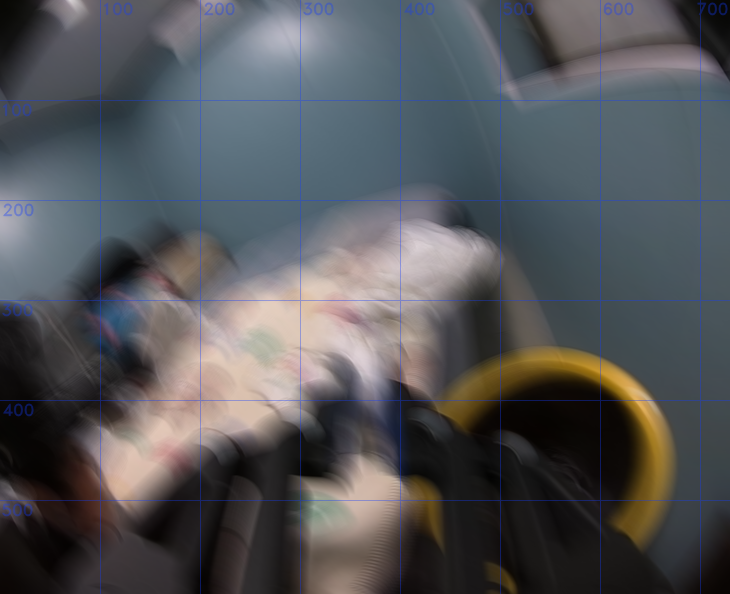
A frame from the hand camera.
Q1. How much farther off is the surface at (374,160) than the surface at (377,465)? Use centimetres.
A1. Roughly 128.0 cm.

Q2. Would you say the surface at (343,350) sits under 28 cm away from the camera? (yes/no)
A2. Yes.

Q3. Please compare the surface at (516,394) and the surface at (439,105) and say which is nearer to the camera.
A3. The surface at (516,394).

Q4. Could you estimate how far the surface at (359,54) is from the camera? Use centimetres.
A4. Roughly 119.6 cm.

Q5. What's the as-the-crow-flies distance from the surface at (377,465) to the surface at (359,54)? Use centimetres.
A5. Roughly 185.9 cm.

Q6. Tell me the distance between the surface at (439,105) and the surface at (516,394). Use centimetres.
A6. Roughly 158.7 cm.

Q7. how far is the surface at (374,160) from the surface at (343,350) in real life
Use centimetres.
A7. Roughly 168.2 cm.

